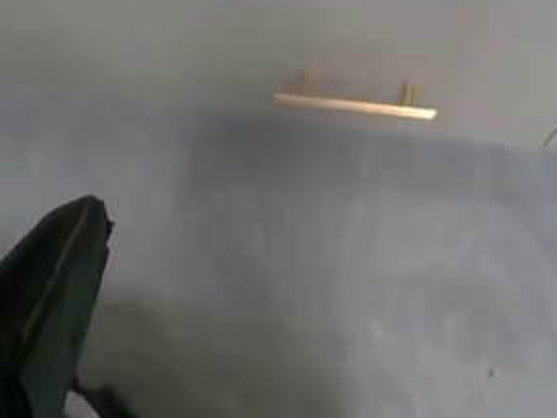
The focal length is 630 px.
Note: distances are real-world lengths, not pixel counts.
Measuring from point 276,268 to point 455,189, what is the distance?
23.5cm

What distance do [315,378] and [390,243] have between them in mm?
180

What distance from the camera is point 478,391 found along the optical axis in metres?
0.685

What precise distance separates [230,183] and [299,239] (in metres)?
0.113

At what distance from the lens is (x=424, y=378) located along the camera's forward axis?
2.284ft

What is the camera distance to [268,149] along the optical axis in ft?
2.586

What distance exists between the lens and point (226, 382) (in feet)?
2.381

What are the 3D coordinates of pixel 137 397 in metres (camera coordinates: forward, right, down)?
(0.733, -0.164, 0.222)

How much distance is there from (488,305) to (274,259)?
255 millimetres

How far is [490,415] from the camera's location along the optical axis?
2.223 ft

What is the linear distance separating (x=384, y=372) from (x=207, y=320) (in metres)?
0.216

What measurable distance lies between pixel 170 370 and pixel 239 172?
25.4 centimetres

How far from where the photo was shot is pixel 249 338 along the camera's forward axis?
2.403 feet

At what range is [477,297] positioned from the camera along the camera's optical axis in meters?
0.712

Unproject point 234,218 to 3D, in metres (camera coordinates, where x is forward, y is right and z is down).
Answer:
(0.772, -0.053, 0.013)

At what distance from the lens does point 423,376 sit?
0.697 metres

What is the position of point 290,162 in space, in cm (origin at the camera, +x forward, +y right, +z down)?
(78.2, 1.6, -5.6)

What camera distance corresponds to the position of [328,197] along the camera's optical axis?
76.4cm
